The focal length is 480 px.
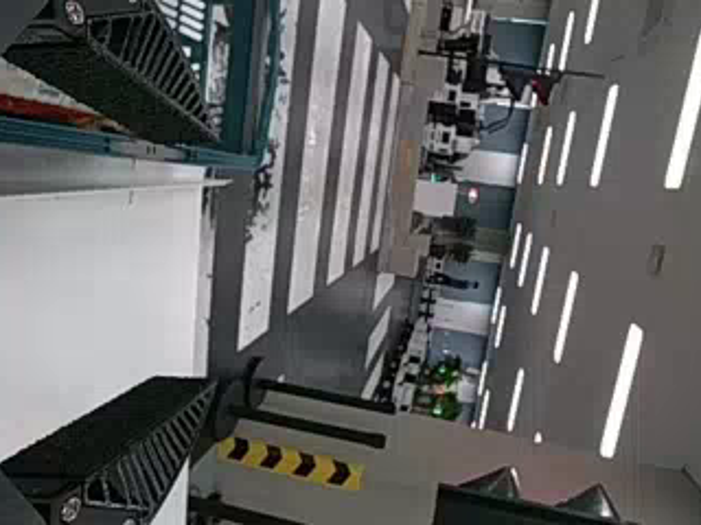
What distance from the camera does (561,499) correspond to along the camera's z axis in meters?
2.41

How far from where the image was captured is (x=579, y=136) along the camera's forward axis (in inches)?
281.85

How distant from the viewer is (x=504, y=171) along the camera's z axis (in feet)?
43.89

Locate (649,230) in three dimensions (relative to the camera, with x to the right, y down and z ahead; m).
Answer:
(2.585, -0.275, 3.910)

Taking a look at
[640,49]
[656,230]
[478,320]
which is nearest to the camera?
[656,230]

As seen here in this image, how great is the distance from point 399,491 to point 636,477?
4.732ft

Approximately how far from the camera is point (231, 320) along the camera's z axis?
2.54 m

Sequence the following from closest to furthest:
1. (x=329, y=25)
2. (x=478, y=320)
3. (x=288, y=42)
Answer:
(x=288, y=42)
(x=329, y=25)
(x=478, y=320)

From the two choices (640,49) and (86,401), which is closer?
(86,401)

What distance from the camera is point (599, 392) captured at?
4490 mm

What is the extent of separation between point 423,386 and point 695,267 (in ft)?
26.12

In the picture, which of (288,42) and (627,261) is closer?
(288,42)

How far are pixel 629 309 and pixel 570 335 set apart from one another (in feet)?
6.04

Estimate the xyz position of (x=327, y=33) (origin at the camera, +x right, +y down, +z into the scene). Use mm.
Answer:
(-149, -1545, 3200)

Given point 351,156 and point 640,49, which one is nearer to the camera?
point 351,156

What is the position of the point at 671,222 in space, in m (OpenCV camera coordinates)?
(2.518, -0.319, 3.533)

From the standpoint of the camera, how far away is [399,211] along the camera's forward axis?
7108 millimetres

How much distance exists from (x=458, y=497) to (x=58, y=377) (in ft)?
5.13

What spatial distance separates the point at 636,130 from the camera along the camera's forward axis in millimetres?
4650

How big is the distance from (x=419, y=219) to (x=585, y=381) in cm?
519.6

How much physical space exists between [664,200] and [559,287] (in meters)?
3.31

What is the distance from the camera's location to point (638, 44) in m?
4.98

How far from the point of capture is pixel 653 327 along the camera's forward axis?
354.6 cm
